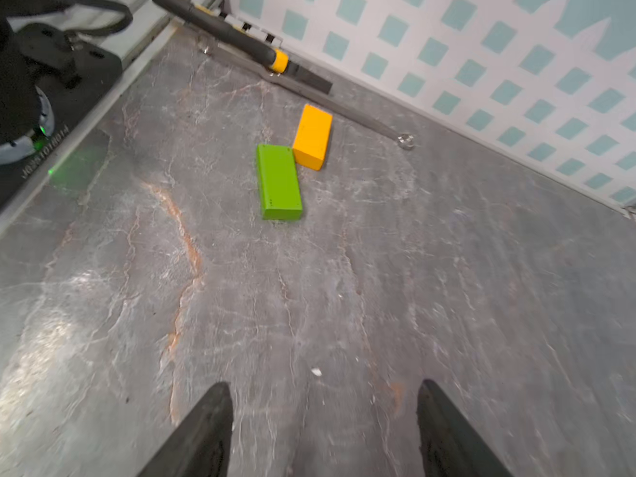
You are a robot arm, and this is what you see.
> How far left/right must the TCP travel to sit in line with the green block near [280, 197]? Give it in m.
left 0.037 meters
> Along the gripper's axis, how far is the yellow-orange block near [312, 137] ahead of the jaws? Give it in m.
about 0.236 meters
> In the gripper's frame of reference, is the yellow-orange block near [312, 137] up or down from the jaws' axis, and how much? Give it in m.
up 0.022 meters
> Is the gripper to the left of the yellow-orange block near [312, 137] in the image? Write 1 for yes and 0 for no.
0
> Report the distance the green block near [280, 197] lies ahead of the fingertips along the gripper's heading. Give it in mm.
about 171 millimeters
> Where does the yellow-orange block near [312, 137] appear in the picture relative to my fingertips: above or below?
above
